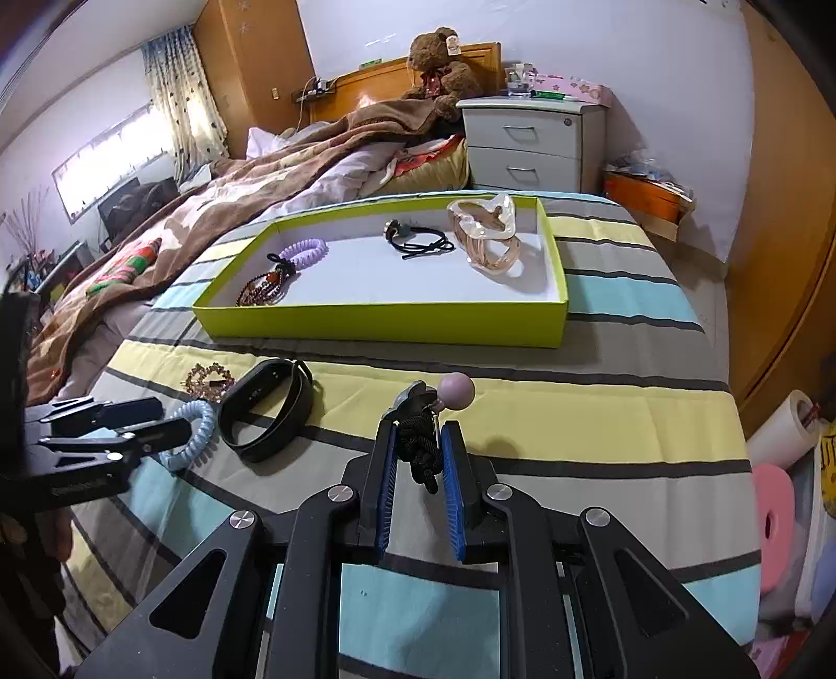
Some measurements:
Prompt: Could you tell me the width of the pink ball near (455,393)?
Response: I'd estimate 14 millimeters.

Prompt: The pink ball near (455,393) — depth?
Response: 120 millimeters from the camera.

